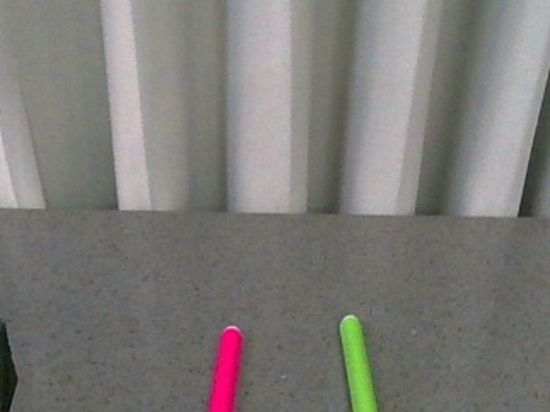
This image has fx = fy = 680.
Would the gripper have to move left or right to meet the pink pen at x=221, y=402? left
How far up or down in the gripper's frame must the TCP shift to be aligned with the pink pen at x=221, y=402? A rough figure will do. down: 0.26 metres
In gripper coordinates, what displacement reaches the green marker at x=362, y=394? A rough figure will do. right: 0.08 metres, down: 0.26 metres, forward: 0.23 metres
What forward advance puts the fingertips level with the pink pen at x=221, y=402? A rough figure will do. 0.22 metres
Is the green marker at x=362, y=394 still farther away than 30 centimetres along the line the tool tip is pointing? no
